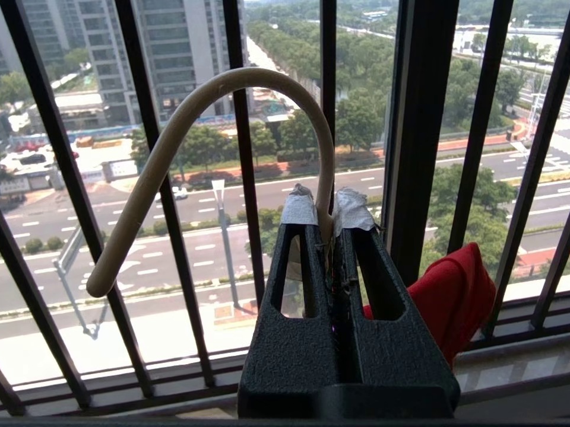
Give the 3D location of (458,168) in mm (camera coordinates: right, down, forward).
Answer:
(257, -66, 573)

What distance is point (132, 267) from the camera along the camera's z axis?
58.8 cm

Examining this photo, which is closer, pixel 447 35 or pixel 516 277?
pixel 447 35

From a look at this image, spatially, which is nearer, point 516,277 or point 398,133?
point 398,133

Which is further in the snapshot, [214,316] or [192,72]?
[214,316]

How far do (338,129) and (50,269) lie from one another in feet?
1.489

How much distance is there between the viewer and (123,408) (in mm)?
659

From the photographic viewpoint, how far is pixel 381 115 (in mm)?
526

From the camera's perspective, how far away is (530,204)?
0.619 meters

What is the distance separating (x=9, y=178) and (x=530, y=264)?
83.0cm

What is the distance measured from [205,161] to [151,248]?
160 millimetres

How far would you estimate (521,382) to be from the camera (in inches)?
27.20

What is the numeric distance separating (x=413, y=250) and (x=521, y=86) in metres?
0.271

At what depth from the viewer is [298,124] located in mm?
512

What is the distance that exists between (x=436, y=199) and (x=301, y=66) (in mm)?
288

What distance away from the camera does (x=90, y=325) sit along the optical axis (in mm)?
630

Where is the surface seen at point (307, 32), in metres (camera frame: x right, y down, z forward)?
(0.027, -0.213, 0.462)

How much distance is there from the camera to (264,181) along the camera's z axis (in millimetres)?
539

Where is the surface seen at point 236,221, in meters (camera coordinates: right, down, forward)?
(-0.070, 0.012, 0.569)

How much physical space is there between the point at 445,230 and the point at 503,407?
1.231 ft

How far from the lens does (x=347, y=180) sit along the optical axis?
564 millimetres
